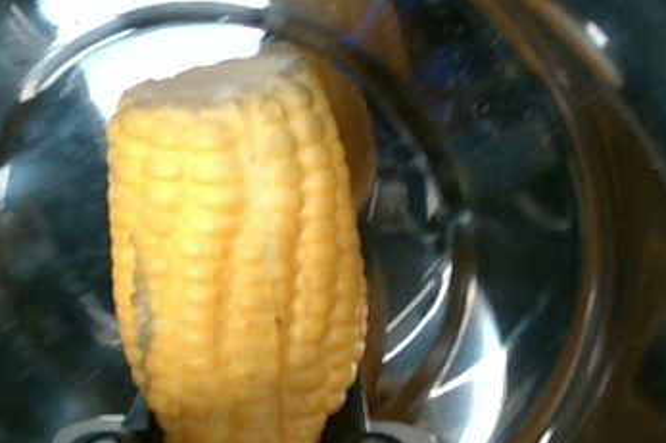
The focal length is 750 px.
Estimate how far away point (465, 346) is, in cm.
19.2
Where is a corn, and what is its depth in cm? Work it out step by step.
Position in the image: (238, 275)
Opposite edges: (116, 312), (365, 312)
Span in the image = 365 − 116 = 249 px
Real span ≈ 4.1 cm
Depth = focal length × real span / span in the image = 750 × 4.1 / 249 = 12.3 cm
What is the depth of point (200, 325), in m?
0.115
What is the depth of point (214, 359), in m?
0.116
